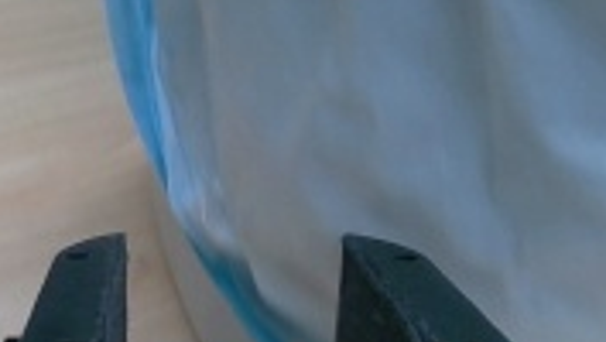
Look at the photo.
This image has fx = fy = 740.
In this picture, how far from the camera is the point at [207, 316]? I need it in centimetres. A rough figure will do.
Around 22 centimetres
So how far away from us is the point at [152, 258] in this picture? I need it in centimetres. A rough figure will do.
Around 24 centimetres
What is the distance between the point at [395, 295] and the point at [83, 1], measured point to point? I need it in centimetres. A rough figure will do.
Around 28 centimetres
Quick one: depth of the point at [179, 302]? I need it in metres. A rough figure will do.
Around 0.23 metres
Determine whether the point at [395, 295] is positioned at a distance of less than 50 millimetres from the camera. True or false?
False
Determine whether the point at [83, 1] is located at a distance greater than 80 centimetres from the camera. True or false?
False
